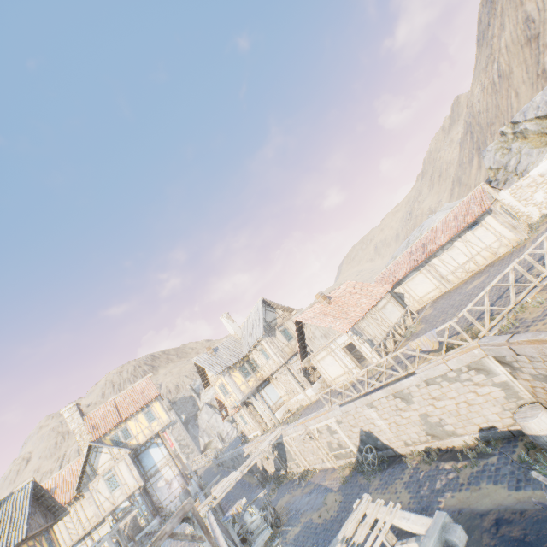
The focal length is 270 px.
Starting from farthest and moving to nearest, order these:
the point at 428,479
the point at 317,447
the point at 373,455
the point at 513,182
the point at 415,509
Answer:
the point at 513,182 > the point at 317,447 > the point at 373,455 > the point at 428,479 > the point at 415,509

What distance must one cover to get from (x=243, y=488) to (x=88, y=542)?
45.5 ft

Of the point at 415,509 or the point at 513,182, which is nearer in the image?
the point at 415,509

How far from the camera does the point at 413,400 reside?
41.2ft

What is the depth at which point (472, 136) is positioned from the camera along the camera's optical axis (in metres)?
60.5

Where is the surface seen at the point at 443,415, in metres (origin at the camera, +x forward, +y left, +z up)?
(11.80, -7.32, -6.14)

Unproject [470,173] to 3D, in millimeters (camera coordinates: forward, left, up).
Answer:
(59125, -42588, 21710)

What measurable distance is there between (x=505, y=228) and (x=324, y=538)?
68.7 ft

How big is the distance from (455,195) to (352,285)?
63523mm

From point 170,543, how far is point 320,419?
506 inches

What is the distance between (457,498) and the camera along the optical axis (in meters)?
9.57

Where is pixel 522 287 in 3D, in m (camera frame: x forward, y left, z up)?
(11.56, -10.53, -0.60)

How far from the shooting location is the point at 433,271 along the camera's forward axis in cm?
2211

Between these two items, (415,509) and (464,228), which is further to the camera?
(464,228)

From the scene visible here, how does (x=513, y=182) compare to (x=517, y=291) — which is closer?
(x=517, y=291)

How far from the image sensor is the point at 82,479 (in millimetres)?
24656

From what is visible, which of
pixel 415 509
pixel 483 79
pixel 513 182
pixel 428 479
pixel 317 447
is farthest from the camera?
pixel 483 79

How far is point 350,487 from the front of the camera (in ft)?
49.1

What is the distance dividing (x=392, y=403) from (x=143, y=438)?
25658 millimetres

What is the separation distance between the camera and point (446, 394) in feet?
37.3

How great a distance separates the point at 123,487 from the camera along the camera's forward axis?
2483 cm

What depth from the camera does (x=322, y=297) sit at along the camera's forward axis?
21531 mm

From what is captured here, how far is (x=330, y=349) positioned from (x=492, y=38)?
241ft
